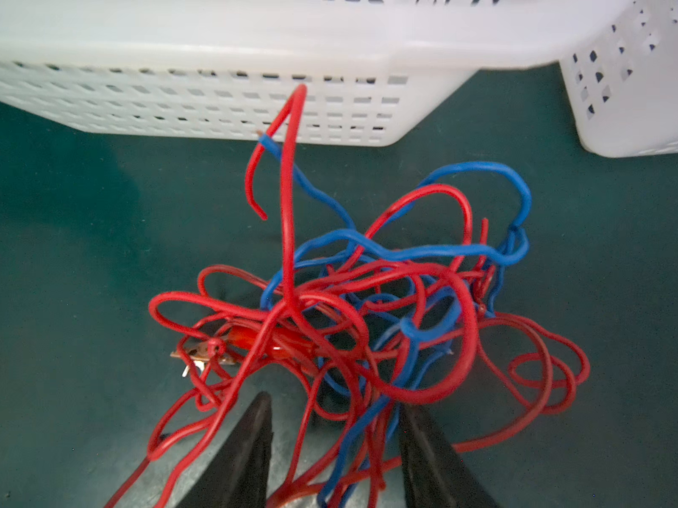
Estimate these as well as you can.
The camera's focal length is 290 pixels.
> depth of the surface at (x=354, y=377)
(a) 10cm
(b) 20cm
a
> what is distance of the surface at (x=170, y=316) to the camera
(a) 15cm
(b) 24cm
a
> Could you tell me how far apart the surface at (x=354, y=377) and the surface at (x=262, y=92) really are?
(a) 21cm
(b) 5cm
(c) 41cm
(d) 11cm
d
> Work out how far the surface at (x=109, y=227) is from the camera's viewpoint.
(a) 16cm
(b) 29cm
a
